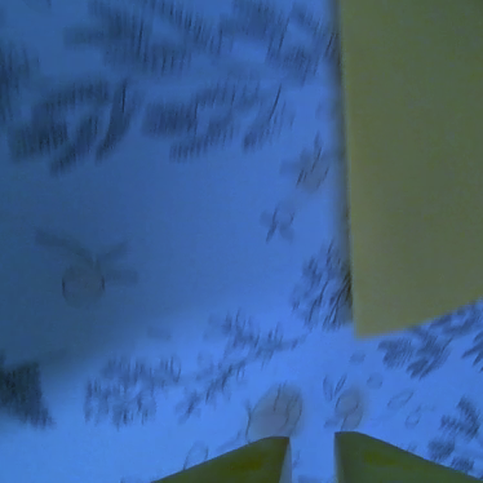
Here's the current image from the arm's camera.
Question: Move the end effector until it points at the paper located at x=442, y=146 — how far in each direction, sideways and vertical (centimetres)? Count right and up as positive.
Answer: [4.2, 3.9]

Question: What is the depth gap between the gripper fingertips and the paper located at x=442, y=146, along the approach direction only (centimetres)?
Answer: 9.2

